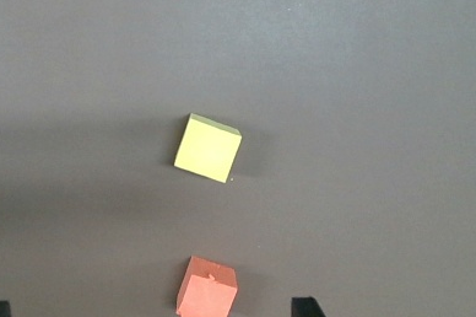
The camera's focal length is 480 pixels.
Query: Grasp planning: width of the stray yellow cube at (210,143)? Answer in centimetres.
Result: 6.3
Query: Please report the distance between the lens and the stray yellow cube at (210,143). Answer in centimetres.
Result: 54.3
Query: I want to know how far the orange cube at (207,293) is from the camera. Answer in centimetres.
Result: 57.1
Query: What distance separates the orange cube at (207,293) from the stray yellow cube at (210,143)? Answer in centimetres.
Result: 18.3
